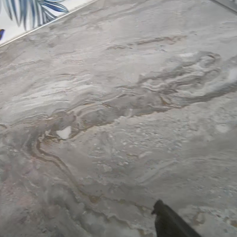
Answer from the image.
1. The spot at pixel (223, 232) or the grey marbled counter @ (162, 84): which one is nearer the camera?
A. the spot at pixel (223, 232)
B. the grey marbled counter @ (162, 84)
A
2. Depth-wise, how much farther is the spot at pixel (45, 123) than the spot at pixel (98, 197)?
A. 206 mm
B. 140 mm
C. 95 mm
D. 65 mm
D
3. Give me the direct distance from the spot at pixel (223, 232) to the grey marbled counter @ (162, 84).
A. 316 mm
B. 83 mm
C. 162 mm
C
